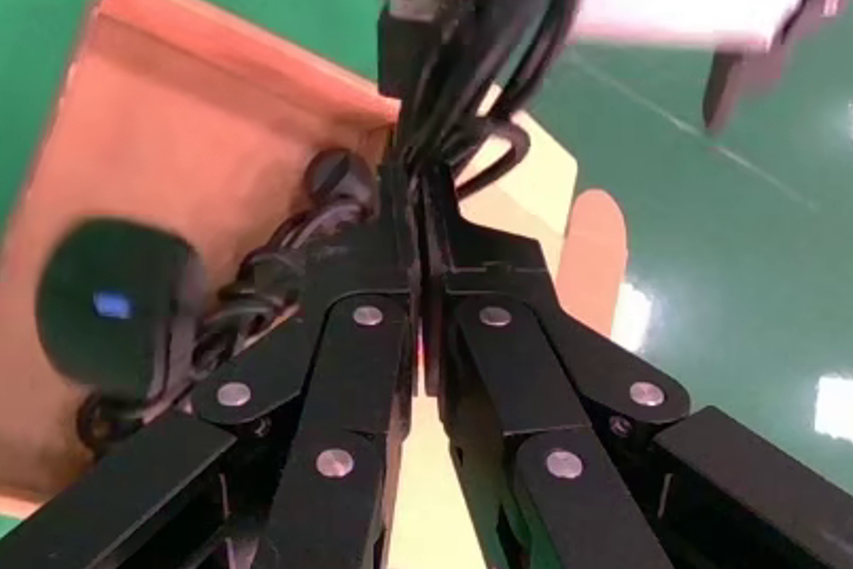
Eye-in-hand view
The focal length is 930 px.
The mouse is approximately 7.2 centimetres in width.
Looking through the camera, the mouse is about 42.3 centimetres away.
